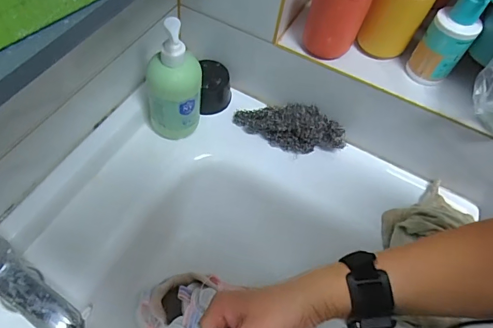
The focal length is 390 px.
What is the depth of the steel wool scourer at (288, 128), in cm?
58.1
